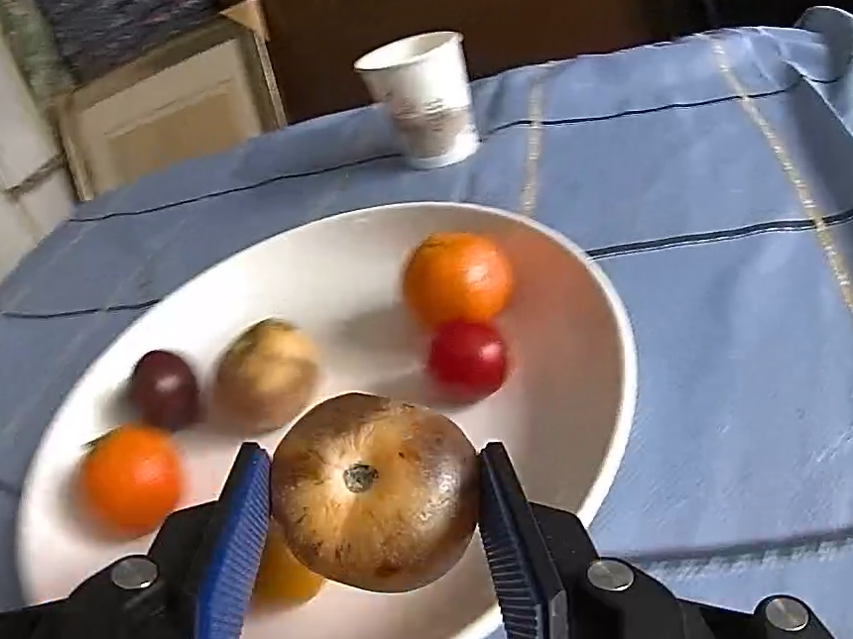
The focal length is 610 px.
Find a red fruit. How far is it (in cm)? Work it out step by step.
Position in the image: (467, 361)
Endpoints: (428, 353), (507, 367)
Apparent size = √((507 − 428)² + (367 − 353)²) = 80 px
True size ≈ 3.0 cm
Distance from the camera = focal length × true size ÷ apparent size = 610 × 3.0 ÷ 80 = 22.9 cm
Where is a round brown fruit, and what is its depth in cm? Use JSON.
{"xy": [373, 480], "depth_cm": 11.6}
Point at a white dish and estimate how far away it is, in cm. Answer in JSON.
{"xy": [560, 414], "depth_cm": 20.2}
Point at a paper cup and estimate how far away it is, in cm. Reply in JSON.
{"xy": [418, 78], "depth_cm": 38.4}
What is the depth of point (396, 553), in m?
0.112
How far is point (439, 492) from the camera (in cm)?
11.4
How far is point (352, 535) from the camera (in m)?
0.113
